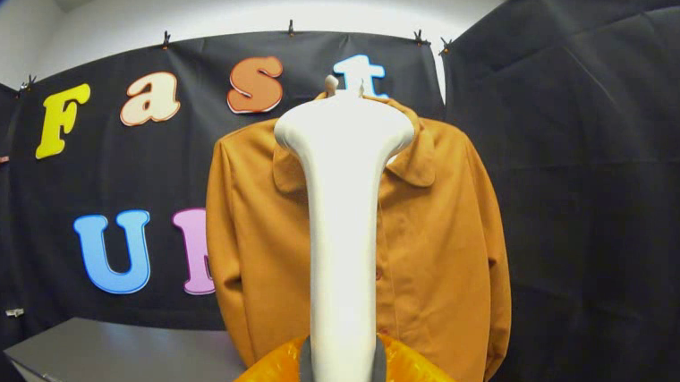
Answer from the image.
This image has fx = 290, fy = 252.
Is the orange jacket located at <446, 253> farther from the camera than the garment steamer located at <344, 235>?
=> Yep.
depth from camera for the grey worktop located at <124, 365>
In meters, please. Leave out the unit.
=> 0.300
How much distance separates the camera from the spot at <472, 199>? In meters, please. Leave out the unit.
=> 0.423
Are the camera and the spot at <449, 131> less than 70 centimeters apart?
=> Yep.
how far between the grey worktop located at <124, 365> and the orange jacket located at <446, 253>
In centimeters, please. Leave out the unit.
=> 57.4
